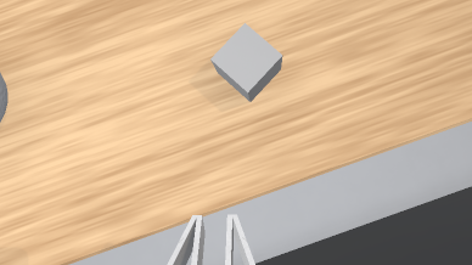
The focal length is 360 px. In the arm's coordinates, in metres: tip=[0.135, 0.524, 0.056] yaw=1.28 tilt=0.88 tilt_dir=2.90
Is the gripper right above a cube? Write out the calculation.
Cube: pixel (247, 62)
Going straight down, the gripper lands at: (240, 198)
Gap right in the picture ≈ 0.007 m
Gap up in the picture ≈ 0.079 m
Picture right, in the arm's axes = (cos(yaw), sin(yaw)) = (cos(1.28), sin(1.28)) = (0.287, 0.958)
Picture up, in the arm's axes = (-sin(yaw), cos(yaw)) = (-0.958, 0.287)
Move = gap right × picture right + gap up × picture up = 0.007 × (0.287, 0.958) + 0.079 × (-0.958, 0.287) = (-0.074, 0.029) m
Goal = tip + move = (0.135, 0.524) + (-0.074, 0.029) = (0.061, 0.553) m
Distance to move = √((-0.074)² + 0.029²) = 0.079 m
Lined up (within 0.02 m)? 0.079 ≥ 0.02, so no
